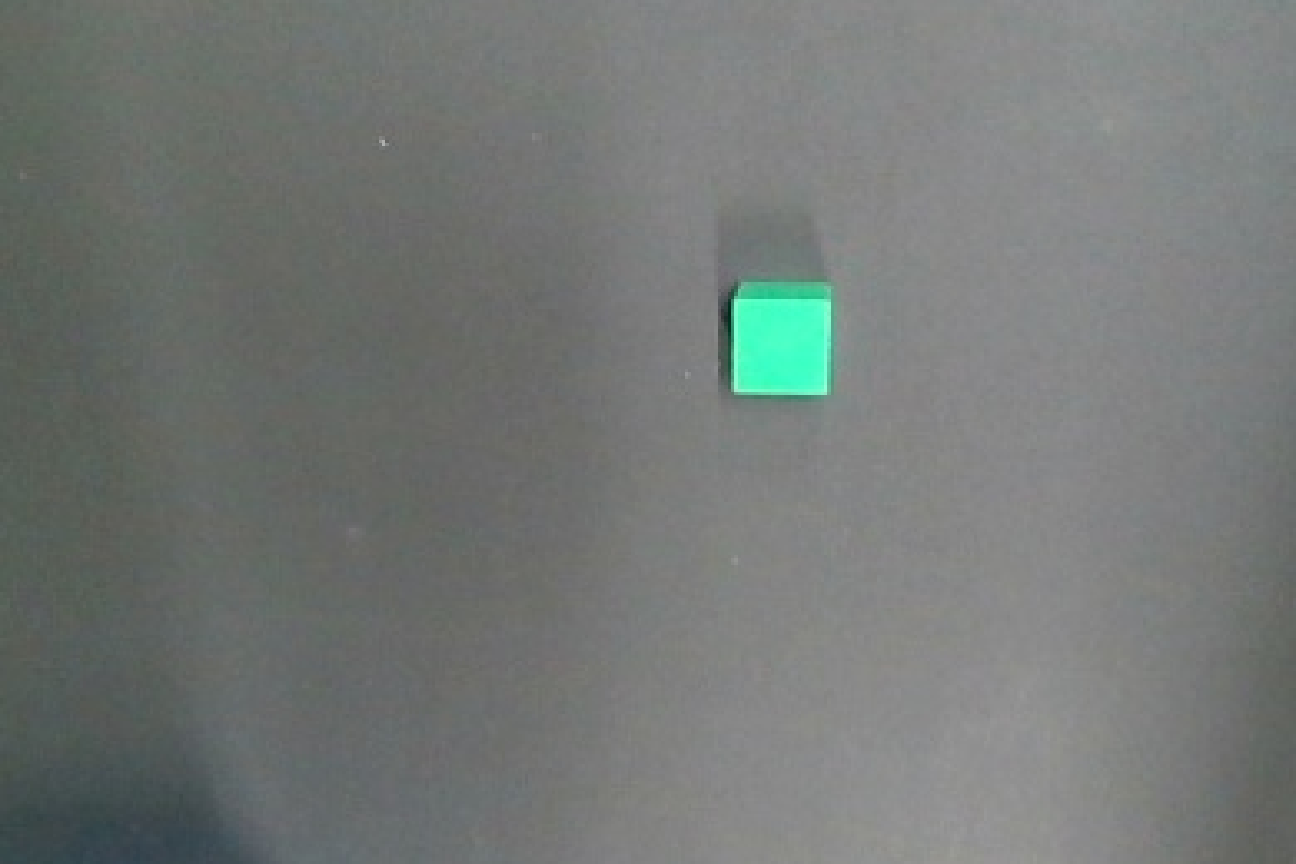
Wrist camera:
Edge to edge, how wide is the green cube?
3.6 centimetres.
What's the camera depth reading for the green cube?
46.4 centimetres.
